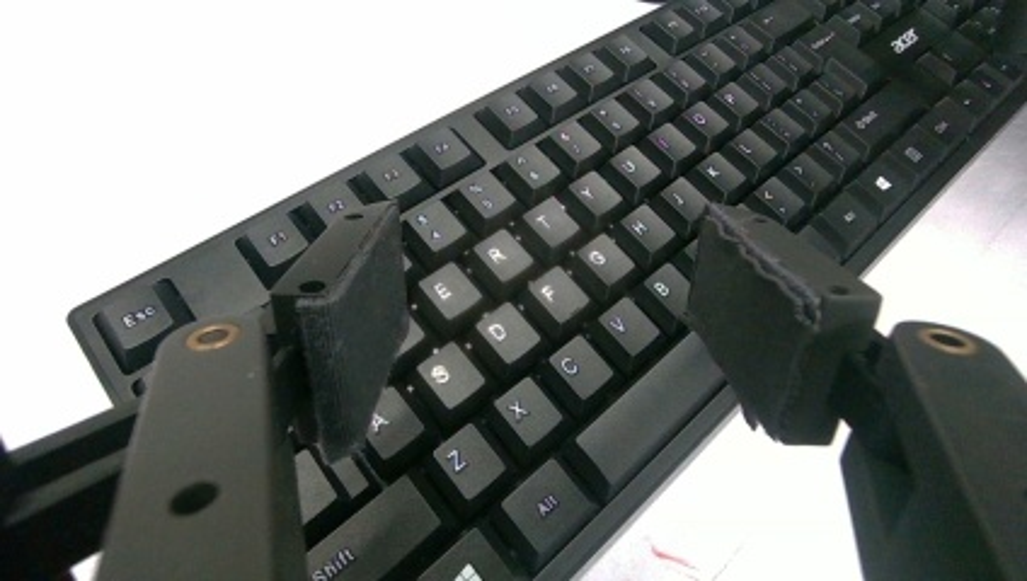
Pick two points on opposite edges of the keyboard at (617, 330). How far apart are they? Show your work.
Actual span ≈ 12.9 cm
Opposite edges: (494, 93), (684, 458)
Apparent span = √((684 − 494)² + (458 − 93)²) = 411 px
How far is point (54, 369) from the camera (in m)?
0.140
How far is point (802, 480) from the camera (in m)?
0.152
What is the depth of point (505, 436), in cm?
13.0
